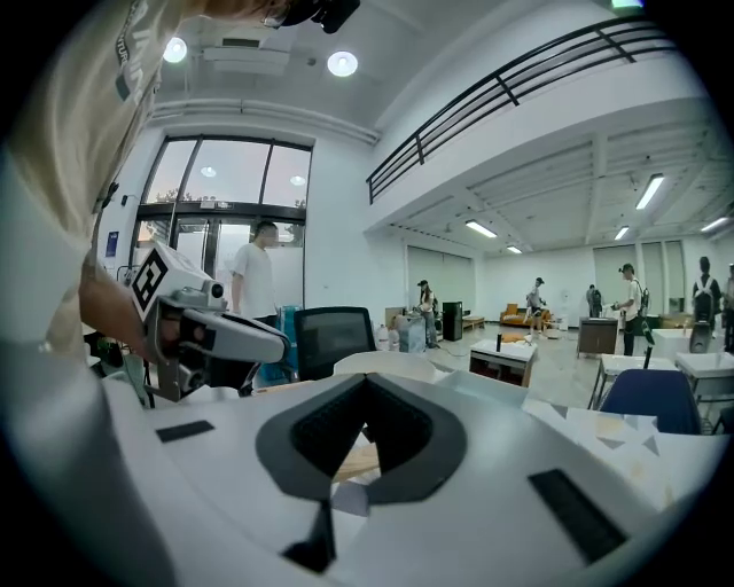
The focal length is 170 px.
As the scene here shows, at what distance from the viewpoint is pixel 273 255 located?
116.22 inches

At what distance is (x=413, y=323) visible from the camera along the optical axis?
136.35 inches

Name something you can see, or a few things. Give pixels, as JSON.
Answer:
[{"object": "handle", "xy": [354, 461]}]

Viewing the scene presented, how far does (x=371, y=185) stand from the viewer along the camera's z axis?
11.407 ft

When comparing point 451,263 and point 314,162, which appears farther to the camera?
point 451,263

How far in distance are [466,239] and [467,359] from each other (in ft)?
11.076

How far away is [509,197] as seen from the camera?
218.1 cm

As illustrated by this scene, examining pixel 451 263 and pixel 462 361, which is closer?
pixel 462 361

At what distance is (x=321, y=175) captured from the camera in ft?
10.406

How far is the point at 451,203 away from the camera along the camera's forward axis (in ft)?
8.788

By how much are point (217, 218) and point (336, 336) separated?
3.296 m

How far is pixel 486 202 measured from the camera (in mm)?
2463

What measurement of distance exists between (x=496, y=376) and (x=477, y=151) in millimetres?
2343

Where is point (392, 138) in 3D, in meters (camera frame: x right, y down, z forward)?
(0.533, -3.112, 2.908)

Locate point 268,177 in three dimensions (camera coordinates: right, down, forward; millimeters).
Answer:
(-1965, -2222, 2843)

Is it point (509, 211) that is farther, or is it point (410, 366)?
point (509, 211)

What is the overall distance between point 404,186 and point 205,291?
9.213 ft

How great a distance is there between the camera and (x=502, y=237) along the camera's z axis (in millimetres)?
3967
